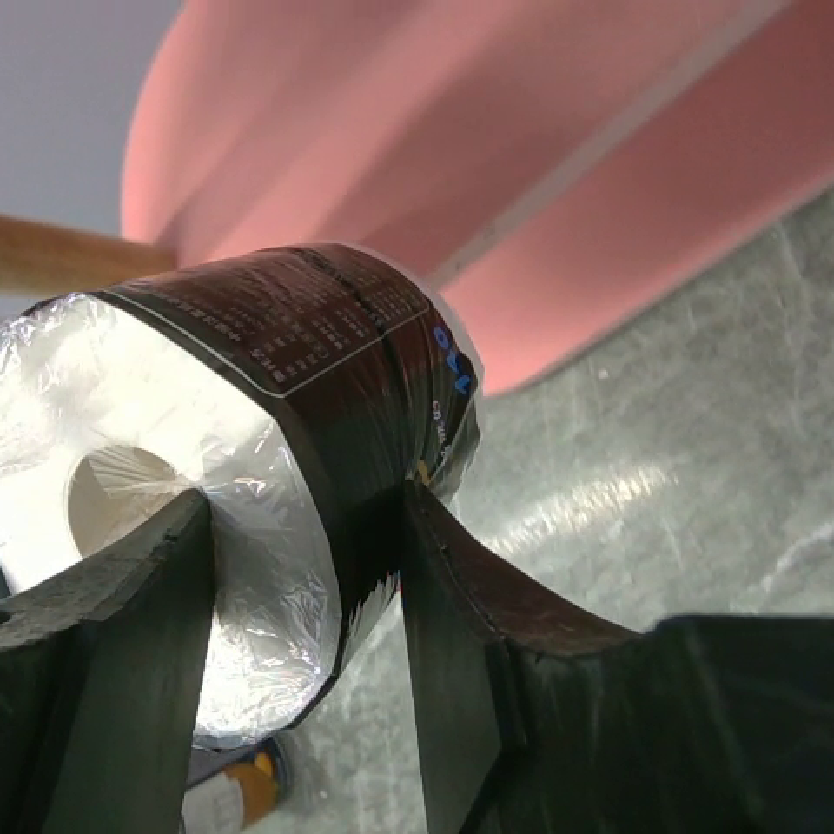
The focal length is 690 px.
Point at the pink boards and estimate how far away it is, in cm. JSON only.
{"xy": [459, 157], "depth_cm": 20.7}
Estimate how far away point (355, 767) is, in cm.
48.7
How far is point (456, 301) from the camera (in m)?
0.397
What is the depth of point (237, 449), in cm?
11.9
